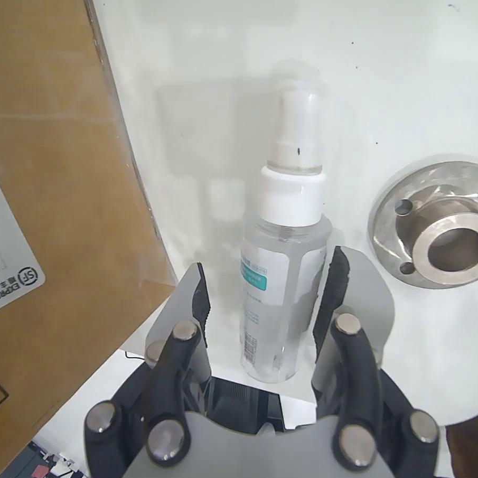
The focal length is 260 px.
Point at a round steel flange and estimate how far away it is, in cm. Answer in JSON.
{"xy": [447, 225], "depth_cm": 9.6}
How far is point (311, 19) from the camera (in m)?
0.086
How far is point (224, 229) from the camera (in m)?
0.147
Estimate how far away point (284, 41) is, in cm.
9.2
